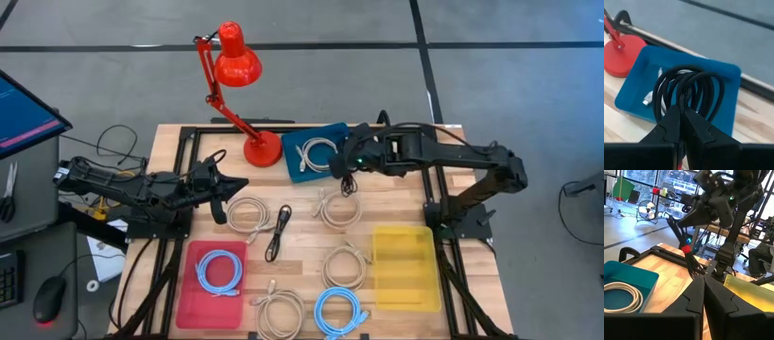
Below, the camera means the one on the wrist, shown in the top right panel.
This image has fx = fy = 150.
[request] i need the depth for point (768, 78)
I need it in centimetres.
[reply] 152.1 cm.
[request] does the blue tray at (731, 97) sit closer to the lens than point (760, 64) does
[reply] Yep.
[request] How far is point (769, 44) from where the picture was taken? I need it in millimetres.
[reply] 1725 mm.
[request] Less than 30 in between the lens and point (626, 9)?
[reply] Nope.
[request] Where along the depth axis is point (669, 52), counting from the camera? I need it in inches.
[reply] 15.9 in.
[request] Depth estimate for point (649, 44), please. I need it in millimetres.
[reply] 484 mm.
